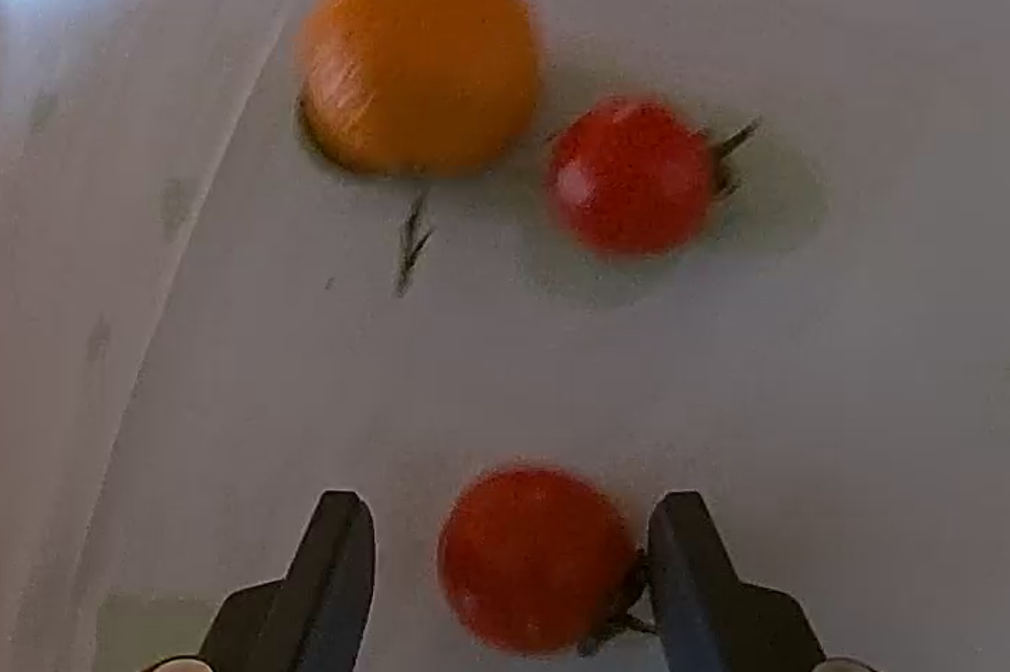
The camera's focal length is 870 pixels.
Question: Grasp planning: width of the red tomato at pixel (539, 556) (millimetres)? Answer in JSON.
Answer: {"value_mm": 28}

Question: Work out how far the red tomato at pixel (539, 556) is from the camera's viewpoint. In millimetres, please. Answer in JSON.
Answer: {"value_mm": 119}

